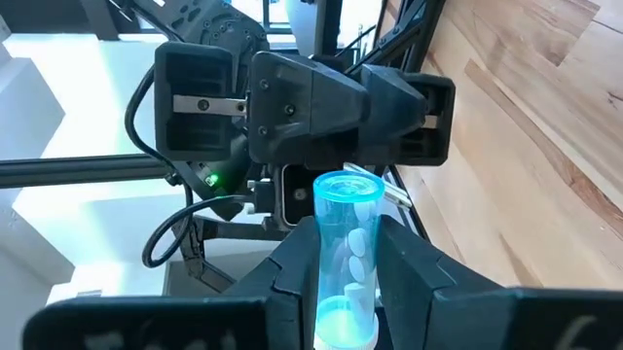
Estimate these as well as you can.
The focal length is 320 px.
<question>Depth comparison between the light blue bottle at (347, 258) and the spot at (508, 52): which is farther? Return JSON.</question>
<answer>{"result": "spot at (508, 52)"}</answer>
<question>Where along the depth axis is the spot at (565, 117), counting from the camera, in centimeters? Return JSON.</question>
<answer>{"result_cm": 23.8}</answer>
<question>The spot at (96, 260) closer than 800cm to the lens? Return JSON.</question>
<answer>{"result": true}</answer>
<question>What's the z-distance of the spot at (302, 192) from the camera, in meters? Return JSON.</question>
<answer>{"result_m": 0.190}</answer>
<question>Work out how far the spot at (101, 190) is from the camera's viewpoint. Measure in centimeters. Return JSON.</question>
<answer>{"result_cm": 288.2}</answer>
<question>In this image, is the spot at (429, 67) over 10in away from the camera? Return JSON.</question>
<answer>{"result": true}</answer>
